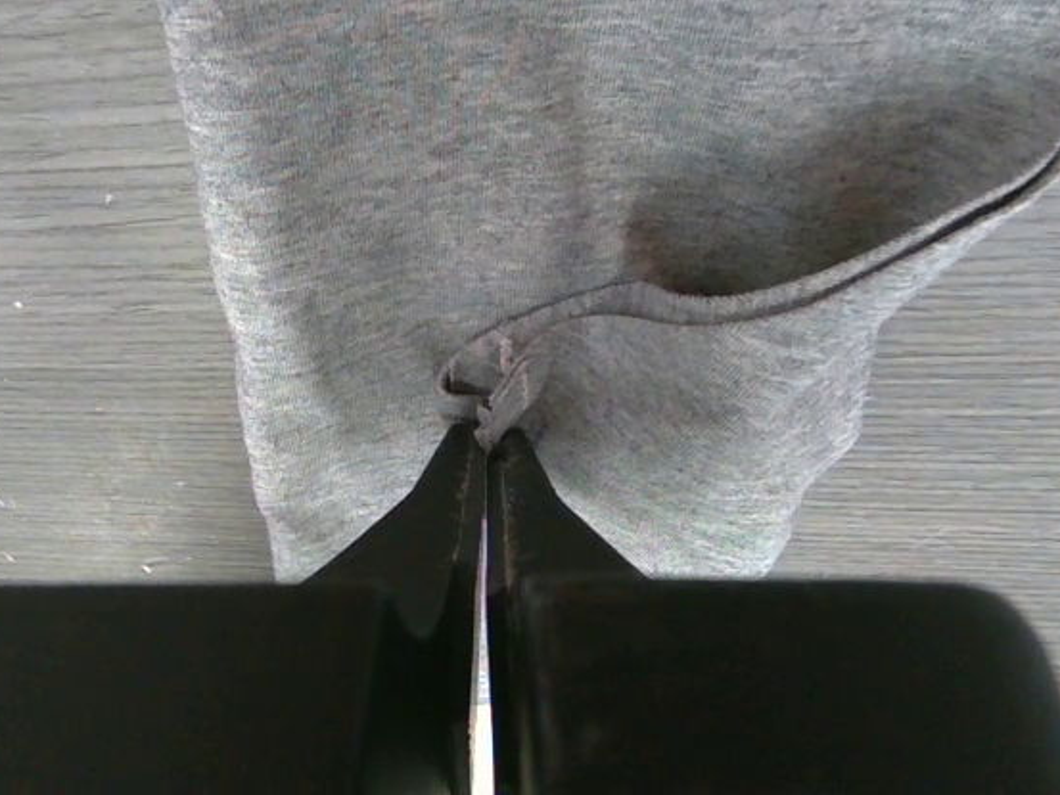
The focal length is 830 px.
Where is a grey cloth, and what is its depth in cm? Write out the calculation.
Pixel: (620, 119)
Endpoints: (207, 227), (990, 227)
Size in the image = 990 − 207 = 783 px
Real size ≈ 11.2 cm
Distance = focal length × real size / size in the image = 830 × 11.2 / 783 = 11.9 cm
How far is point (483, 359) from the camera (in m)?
0.14
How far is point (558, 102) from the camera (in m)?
0.11
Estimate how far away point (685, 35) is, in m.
0.10
